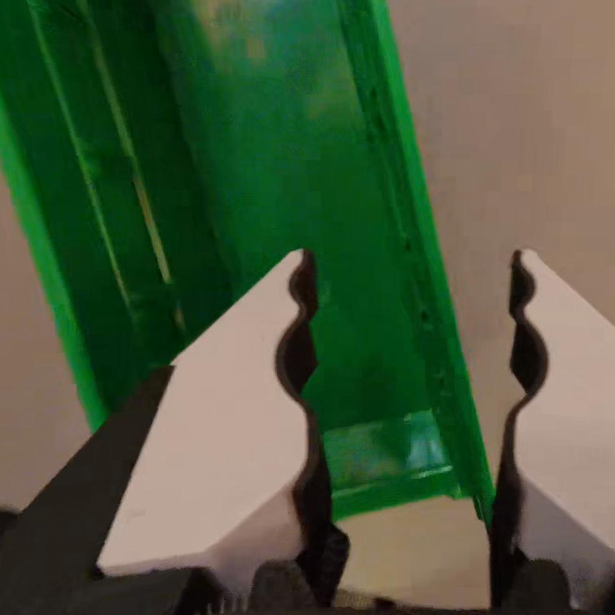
The green bin at 230,90 lies at a distance from the surface at 336,568 of about 228 millimeters.
Looking through the camera, the green bin at 230,90 is about 228 millimeters away.
The surface at 159,181 is at a depth of 205 millimeters.
